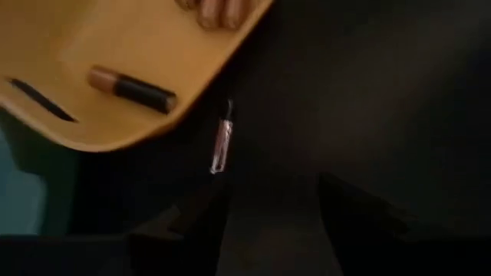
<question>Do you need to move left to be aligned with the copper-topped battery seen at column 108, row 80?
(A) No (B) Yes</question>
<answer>(B)</answer>
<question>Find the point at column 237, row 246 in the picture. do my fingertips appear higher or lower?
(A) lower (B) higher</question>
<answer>(B)</answer>
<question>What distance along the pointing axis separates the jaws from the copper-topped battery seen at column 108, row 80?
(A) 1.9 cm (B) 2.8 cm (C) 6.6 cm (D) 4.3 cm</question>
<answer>(D)</answer>
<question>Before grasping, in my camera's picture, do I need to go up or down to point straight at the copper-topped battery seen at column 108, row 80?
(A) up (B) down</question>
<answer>(A)</answer>
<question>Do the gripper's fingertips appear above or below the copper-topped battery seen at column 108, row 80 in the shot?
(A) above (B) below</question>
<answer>(B)</answer>
